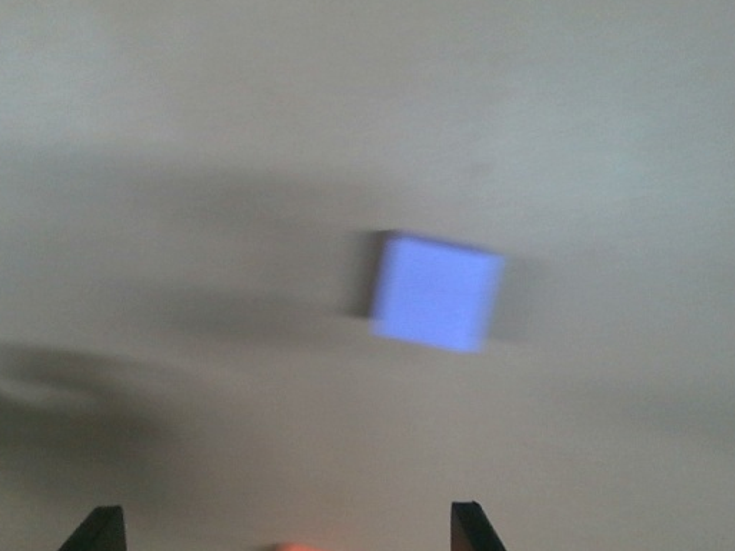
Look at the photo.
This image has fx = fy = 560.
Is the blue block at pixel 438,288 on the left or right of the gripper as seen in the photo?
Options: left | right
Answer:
right
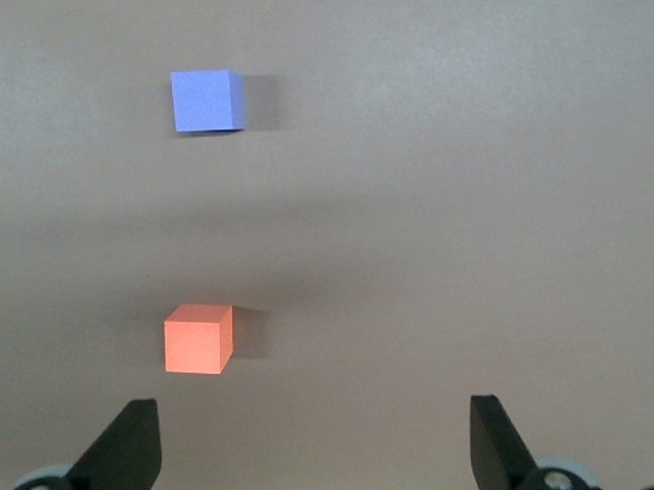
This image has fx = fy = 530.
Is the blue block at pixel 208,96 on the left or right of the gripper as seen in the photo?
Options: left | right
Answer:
left
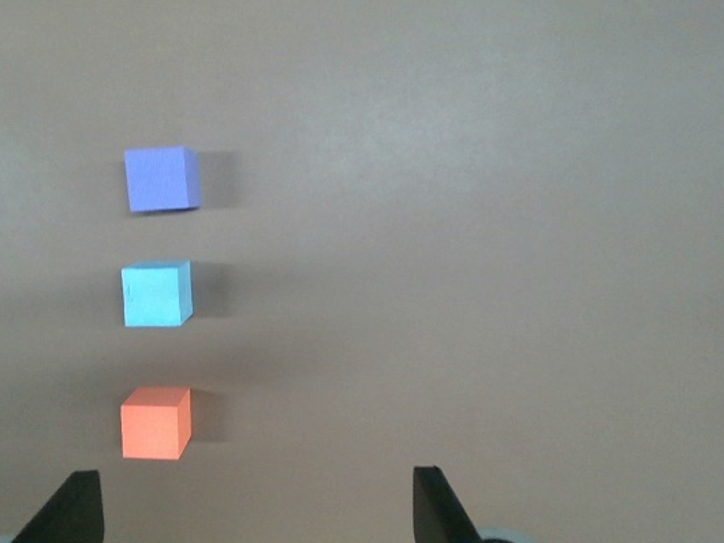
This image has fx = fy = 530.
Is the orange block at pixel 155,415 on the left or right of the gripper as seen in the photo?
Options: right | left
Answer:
left
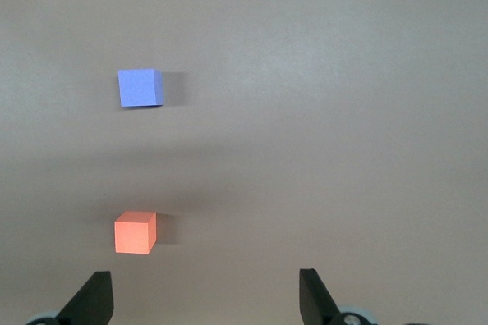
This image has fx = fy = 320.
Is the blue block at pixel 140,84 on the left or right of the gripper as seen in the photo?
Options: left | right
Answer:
left
